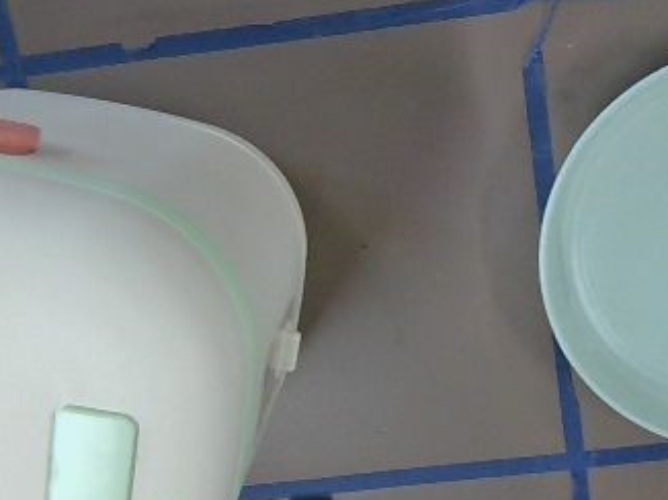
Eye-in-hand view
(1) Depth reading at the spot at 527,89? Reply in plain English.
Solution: Roughly 429 millimetres from the viewpoint.
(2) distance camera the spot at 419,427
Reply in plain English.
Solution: Estimated at 493 millimetres.
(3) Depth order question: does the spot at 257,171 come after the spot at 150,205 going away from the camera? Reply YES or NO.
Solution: YES
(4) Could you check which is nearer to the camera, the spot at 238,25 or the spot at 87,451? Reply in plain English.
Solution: The spot at 87,451 is nearer.
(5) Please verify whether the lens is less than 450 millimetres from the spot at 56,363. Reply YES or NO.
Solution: YES
